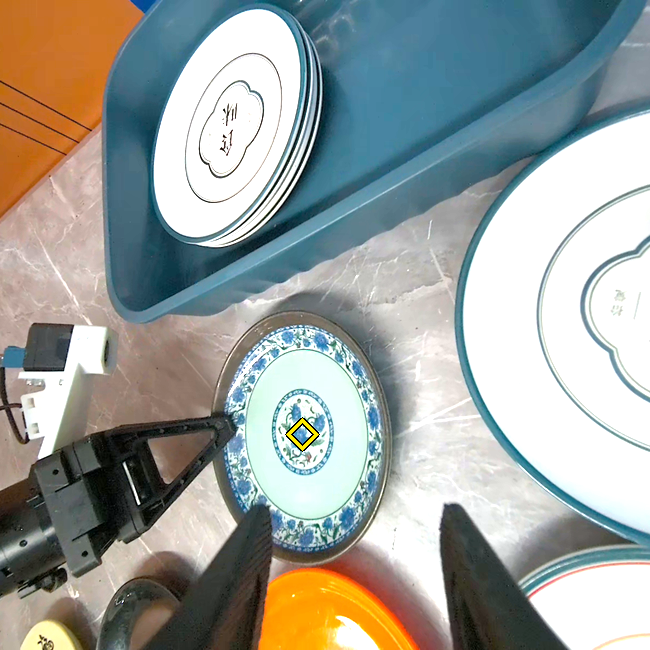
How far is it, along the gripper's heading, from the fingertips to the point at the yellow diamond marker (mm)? Something like 132 mm.
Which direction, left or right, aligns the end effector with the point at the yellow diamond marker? Left, no doubt.
